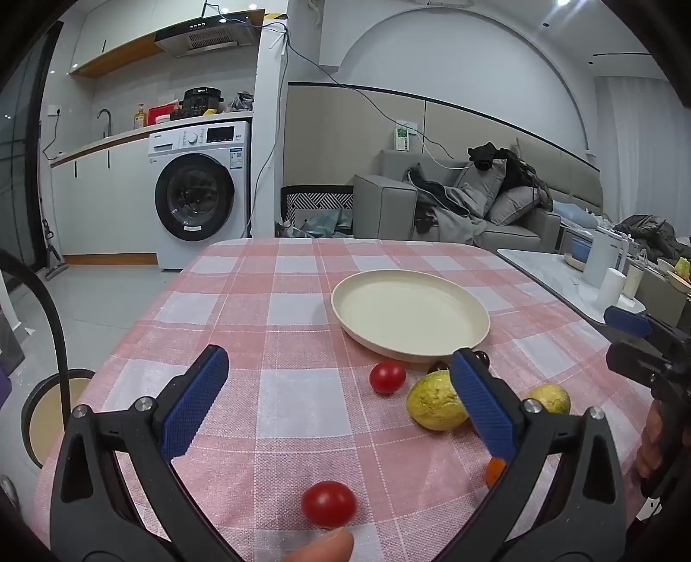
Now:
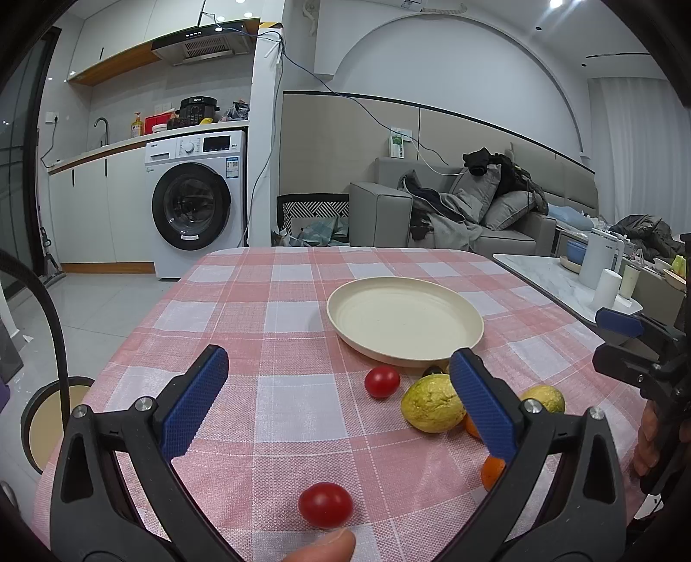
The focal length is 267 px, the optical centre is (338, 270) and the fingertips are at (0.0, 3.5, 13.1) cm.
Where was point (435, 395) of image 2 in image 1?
[442, 392]
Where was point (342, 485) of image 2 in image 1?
[346, 483]
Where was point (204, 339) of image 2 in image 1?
[206, 331]
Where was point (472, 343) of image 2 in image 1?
[478, 339]
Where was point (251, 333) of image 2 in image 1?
[254, 326]
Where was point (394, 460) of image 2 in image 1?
[399, 458]
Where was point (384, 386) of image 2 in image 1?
[389, 382]
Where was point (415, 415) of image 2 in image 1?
[421, 412]
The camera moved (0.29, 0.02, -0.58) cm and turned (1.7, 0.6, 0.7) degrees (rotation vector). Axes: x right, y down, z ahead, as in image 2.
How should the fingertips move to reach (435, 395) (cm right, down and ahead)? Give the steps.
In image 1: (442, 392)
Lens distortion: too large to triangulate
Depth ≈ 16.7 cm
Right of the camera ≈ 7.0 cm
Down from the camera ≈ 9.0 cm
Offset = (right, down, depth) - fingertips = (7.0, 9.0, 16.7) - (0.0, 3.5, 13.1) = (7.0, 5.5, 3.6) cm
Between the fingers? no
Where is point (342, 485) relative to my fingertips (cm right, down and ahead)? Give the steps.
In image 1: (346, 483)
Lens distortion: too large to triangulate
Depth ≈ 13.6 cm
Right of the camera ≈ 0.3 cm
Down from the camera ≈ 14.5 cm
Offset = (right, down, depth) - fingertips = (0.3, 14.5, 13.6) - (0.0, 3.5, 13.1) = (0.3, 11.0, 0.5) cm
Between the fingers? no
